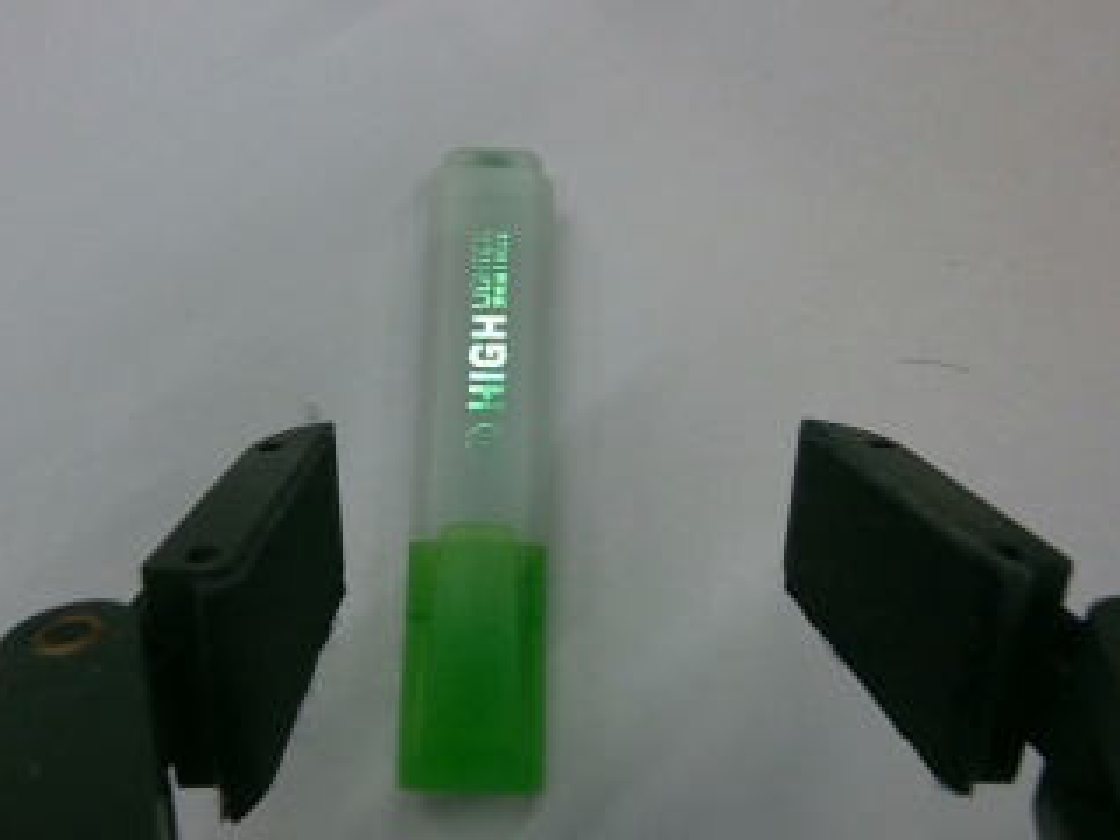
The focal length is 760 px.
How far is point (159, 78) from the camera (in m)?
0.177
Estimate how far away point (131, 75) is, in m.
0.177
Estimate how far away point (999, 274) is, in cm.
16.2
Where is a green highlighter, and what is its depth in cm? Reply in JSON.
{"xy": [488, 460], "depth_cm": 14.1}
